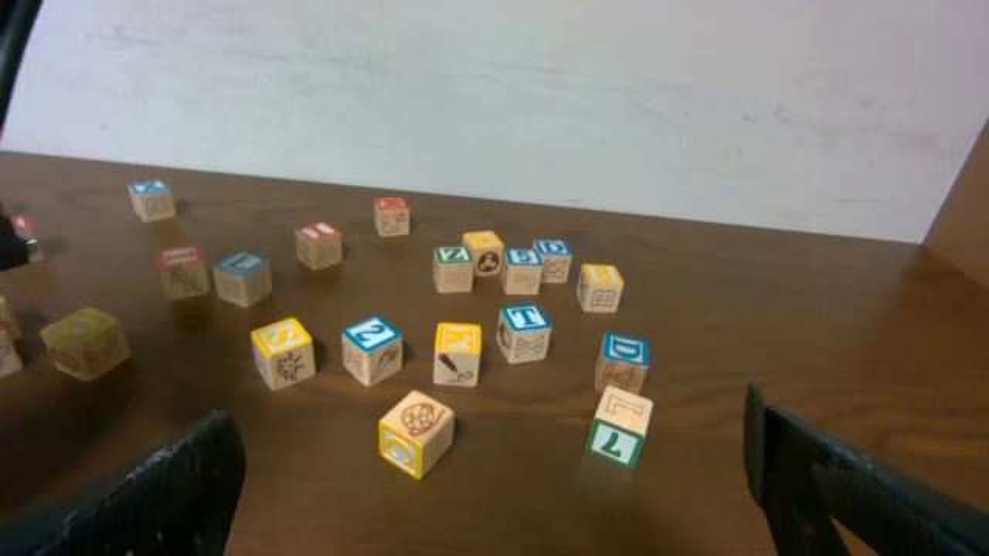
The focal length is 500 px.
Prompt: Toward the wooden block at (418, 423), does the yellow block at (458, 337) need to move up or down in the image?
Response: down

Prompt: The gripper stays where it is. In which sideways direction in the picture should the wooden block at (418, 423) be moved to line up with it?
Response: right

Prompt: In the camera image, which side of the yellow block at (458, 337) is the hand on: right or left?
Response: right

